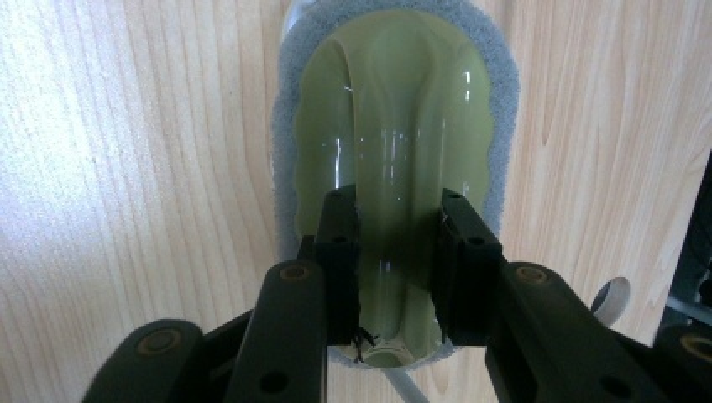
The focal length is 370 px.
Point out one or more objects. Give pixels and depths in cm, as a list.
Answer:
- olive-green scrubber [395, 101]: 9.1 cm

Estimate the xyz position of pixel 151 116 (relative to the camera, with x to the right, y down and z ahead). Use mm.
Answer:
(-75, -32, 134)

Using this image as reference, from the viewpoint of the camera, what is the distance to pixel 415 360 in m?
0.10

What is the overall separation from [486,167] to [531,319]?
66mm

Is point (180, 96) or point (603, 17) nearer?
point (180, 96)

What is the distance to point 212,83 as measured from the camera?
138mm

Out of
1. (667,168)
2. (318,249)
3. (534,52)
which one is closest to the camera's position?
(318,249)

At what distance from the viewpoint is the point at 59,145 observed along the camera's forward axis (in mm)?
125

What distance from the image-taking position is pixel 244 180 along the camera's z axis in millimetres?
153

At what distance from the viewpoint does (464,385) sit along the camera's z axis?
255 mm

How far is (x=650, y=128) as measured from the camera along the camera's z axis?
9.97 inches

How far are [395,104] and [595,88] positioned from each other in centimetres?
19.2

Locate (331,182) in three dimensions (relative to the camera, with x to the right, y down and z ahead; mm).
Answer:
(-7, -6, 110)

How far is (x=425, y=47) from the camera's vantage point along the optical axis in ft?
0.30

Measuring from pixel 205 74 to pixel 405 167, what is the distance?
0.297 ft

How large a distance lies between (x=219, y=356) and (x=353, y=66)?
72 mm

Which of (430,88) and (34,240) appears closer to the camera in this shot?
(430,88)

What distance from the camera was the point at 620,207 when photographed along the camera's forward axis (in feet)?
0.88
